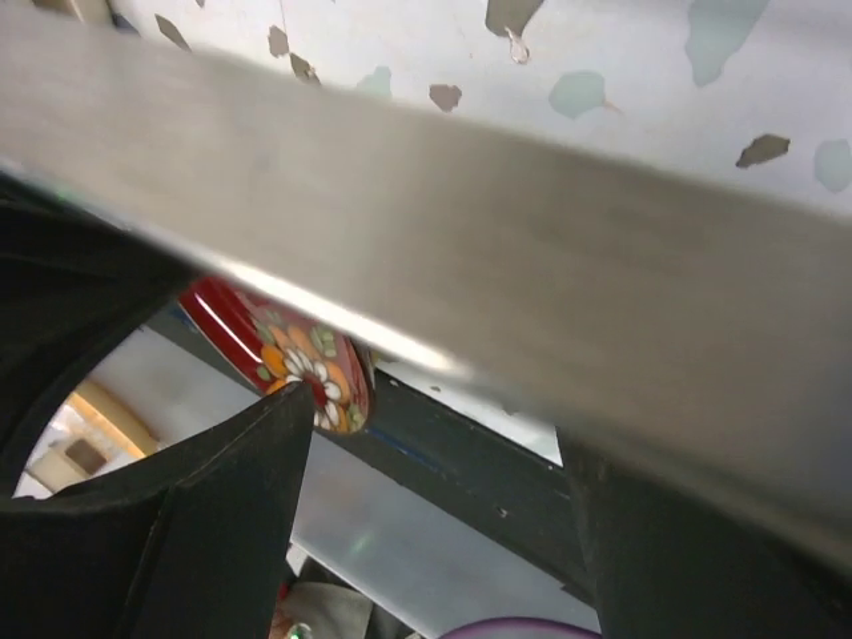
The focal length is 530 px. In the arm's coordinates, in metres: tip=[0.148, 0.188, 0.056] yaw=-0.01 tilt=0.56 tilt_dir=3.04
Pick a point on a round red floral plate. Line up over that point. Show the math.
Round red floral plate: at (273, 345)
Where the gripper would land: (509, 289)
Offset right in the image ≈ -0.112 m
Offset up in the image ≈ -0.077 m
Image right, in the arm's axes = (cos(yaw), sin(yaw)) = (cos(-0.01), sin(-0.01)) = (1.000, -0.010)
Image up, in the arm's axes = (-sin(yaw), cos(yaw)) = (0.010, 1.000)
Move = offset right * image right + offset up * image up = -0.112 * (1.000, -0.010) + (-0.077) * (0.010, 1.000) = (-0.113, -0.076) m
Target = tip + move = (0.148, 0.188) + (-0.113, -0.076) = (0.035, 0.112) m
Length of the move = sqrt((-0.113)^2 + (-0.076)^2) = 0.136 m
Already lined up (within 0.02 m)? 0.136 >= 0.02, so no
